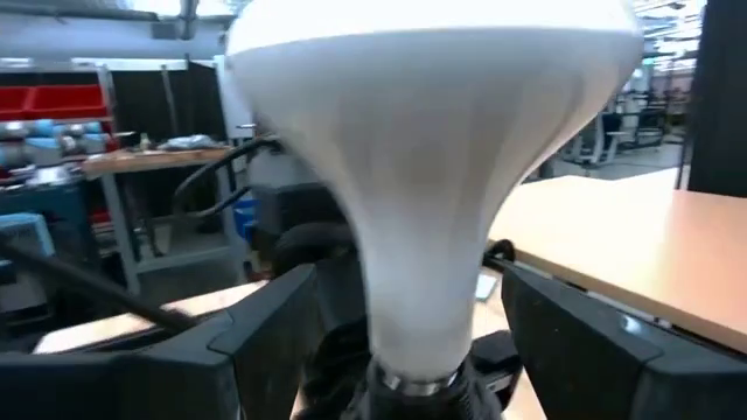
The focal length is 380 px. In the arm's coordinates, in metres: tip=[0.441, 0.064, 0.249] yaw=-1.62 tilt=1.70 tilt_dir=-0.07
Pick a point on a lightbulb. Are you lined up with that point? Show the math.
Lightbulb: pixel (421, 93)
Where the gripper would land, going straight down: (415, 308)
Error right in the picture ≈ 0.005 m
Error up in the picture ≈ -0.025 m, ignoring height (the point only appears above the landing spot because of the viewpoint)
Picture right, in the arm's axes = (cos(yaw), sin(yaw)) = (cos(-1.62), sin(-1.62)) = (-0.049, -0.999)
Picture up, in the arm's axes = (-sin(yaw), cos(yaw)) = (0.999, -0.049)
Move = error right × picture right + error up × picture up = 0.005 × (-0.049, -0.999) + (-0.025) × (0.999, -0.049) = (-0.025, -0.004) m
Target = tip + move = (0.441, 0.064) + (-0.025, -0.004) = (0.416, 0.060) m
Distance to move = √((-0.025)² + (-0.004)²) = 0.025 m
Lined up (within 0.02 m)? 0.025 ≥ 0.02, so no
